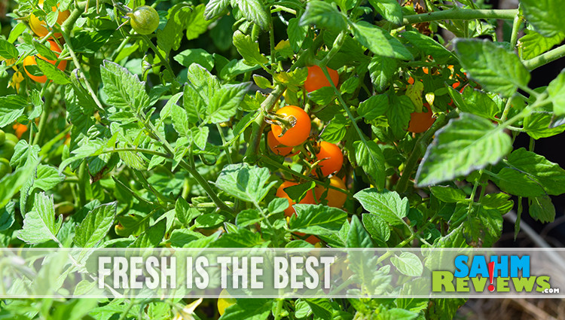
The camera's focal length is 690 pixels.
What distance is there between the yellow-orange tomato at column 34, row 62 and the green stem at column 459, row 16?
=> about 30.8 cm
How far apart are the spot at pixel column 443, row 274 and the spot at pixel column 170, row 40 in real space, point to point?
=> about 24.5 cm
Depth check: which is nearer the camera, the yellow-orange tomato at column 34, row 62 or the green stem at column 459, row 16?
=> the green stem
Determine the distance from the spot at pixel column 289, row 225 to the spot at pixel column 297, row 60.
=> about 11.2 cm
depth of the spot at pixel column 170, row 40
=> about 48.8 cm
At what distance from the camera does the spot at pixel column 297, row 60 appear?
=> about 43.4 cm
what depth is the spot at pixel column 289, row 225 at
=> about 38.1 cm
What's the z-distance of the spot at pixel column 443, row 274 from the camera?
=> about 40.5 cm
